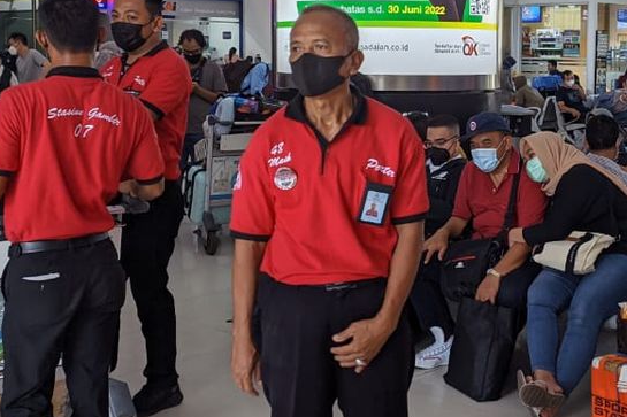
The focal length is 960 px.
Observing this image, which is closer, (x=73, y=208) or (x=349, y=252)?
(x=349, y=252)

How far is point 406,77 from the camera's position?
235 inches

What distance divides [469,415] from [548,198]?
1.03 metres

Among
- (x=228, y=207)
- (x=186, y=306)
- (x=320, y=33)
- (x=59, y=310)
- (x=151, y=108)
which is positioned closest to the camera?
(x=320, y=33)

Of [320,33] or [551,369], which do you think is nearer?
[320,33]

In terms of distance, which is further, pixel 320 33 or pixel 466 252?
pixel 466 252

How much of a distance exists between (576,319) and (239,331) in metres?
2.08

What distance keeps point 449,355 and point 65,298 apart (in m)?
2.28

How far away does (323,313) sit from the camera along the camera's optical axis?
7.77 ft

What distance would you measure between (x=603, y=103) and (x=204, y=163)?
6323 mm

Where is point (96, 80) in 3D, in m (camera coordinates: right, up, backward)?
(-0.66, 0.40, -3.04)

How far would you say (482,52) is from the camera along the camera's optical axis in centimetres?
610

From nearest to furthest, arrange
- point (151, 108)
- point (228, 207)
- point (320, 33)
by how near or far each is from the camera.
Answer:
point (320, 33) → point (151, 108) → point (228, 207)

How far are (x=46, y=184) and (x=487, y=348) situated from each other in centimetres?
223

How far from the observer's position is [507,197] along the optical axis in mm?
4558

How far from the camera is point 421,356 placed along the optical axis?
4870 millimetres

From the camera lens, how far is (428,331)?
503 cm

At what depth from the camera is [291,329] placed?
2.38 m

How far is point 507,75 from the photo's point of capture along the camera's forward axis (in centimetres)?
1139

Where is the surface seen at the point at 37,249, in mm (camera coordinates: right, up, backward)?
(-798, -115, -2954)

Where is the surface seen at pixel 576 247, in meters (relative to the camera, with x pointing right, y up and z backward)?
(1.14, -0.17, -4.10)

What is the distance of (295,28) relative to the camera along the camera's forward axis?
7.68ft

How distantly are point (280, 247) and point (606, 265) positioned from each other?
2263mm
